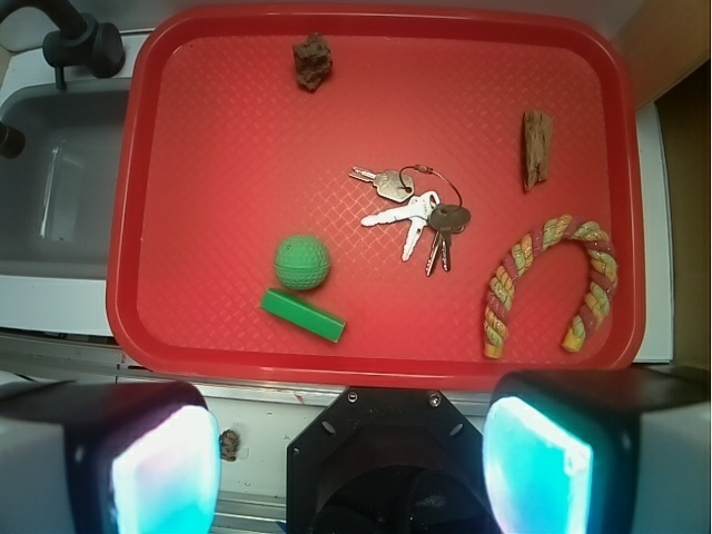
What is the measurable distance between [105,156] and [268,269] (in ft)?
0.683

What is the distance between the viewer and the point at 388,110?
328 millimetres

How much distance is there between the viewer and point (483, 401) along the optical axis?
295 millimetres

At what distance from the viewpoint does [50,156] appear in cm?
35.4

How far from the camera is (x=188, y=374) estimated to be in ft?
0.997

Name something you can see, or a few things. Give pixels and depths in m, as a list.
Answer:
- fob (450, 218): 0.313 m
- keys (415, 211): 0.315 m

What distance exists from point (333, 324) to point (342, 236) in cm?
7.8

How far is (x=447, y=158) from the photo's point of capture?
1.055 feet

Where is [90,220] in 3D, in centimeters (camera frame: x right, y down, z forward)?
(-24.2, -5.0, 34.7)

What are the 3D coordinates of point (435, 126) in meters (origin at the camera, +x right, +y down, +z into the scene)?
(0.087, -0.131, 0.325)

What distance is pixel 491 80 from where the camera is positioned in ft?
1.075

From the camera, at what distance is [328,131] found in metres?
0.329

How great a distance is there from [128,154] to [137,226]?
66 millimetres

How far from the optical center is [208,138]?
33.0 cm

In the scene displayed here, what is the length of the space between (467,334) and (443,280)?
49mm
